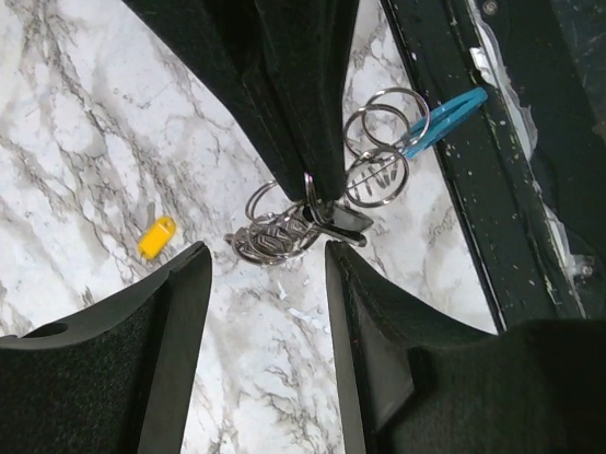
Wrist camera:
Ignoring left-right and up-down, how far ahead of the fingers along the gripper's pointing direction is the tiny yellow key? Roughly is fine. 16 centimeters
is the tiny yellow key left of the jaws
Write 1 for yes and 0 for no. 1
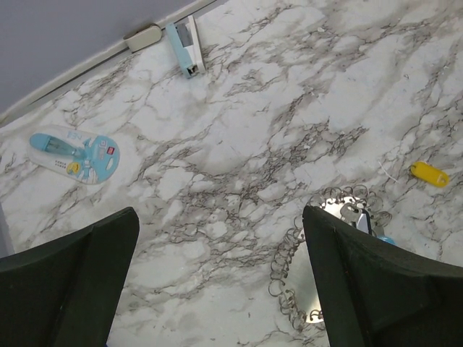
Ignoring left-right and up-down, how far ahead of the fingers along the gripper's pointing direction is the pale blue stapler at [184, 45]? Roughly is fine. 37 centimeters
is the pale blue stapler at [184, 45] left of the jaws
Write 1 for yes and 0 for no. 1
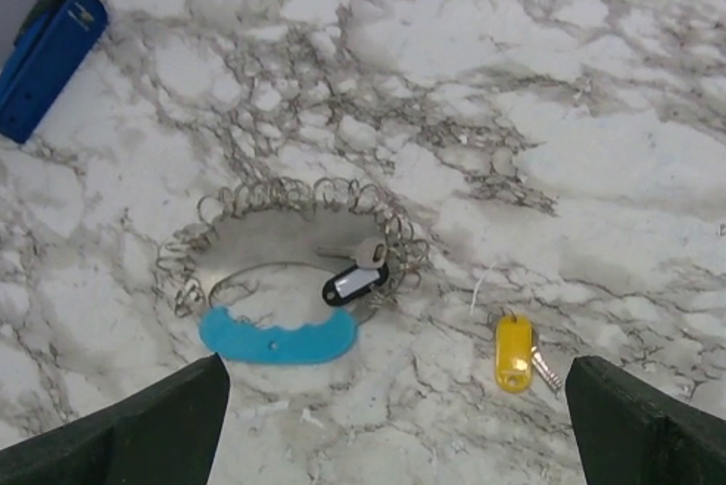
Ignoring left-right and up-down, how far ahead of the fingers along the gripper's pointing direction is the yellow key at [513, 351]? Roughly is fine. 12 centimeters
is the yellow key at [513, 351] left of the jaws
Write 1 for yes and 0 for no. 0
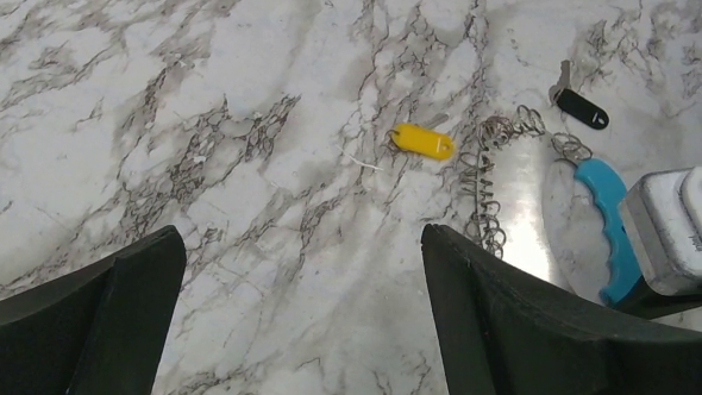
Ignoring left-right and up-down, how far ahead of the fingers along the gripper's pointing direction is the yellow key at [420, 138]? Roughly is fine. 17 centimeters
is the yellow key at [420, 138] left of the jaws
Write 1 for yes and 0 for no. 0
